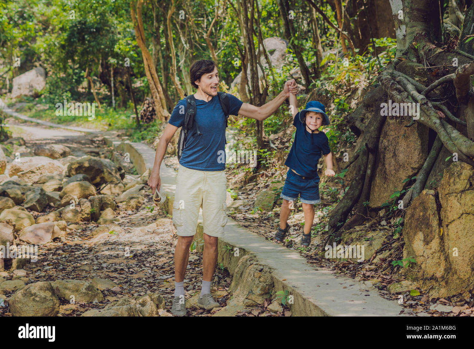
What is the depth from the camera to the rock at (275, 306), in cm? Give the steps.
Edges: (266, 307), (282, 307)
Physical size across the view ≈ 14.4 cm
Size in pixels = 282 − 266 = 16 px
Focal length ≈ 430 px
Depth = focal length × physical size / size in pixels = 430 × 14.4 / 16 = 387.0 cm
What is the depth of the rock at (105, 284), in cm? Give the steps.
Edges: (91, 281), (116, 285)
Physical size across the view ≈ 31.3 cm
Size in pixels = √((116 − 91)² + (285 − 281)²) = 25 px
Depth = focal length × physical size / size in pixels = 430 × 31.3 / 25 = 538.4 cm
